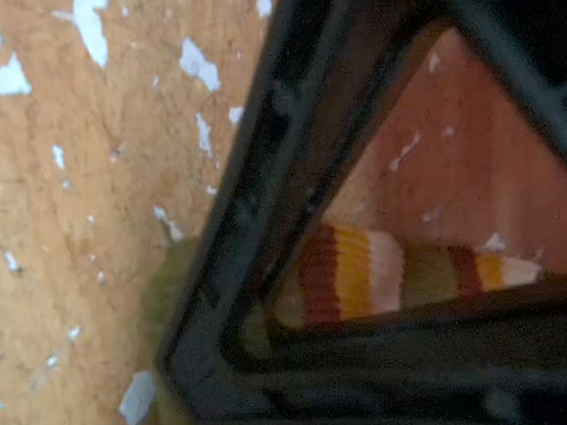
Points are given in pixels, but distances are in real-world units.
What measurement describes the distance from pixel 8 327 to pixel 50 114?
0.035 meters

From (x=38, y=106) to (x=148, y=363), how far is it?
4.8 centimetres

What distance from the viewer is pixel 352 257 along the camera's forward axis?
0.112 m

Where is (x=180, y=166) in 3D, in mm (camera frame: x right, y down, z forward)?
(-21, -8, 101)

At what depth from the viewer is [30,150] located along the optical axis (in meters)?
0.086

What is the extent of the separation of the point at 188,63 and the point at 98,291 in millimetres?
45

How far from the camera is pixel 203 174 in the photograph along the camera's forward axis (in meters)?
0.104

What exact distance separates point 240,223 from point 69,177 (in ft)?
0.130

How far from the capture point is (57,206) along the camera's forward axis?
0.088 metres

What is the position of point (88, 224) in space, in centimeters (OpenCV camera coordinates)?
(-3.6, 0.2, 9.0)

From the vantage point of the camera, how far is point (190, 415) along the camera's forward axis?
78mm

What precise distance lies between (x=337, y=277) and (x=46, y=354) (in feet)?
0.191

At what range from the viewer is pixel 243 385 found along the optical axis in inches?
2.84

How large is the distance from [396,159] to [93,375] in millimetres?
86

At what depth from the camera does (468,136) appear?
15.0 cm

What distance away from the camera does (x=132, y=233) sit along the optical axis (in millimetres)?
95

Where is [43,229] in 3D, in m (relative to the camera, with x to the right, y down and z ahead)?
(-0.042, 0.003, 0.086)

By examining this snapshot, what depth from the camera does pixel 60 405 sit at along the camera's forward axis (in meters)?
0.086
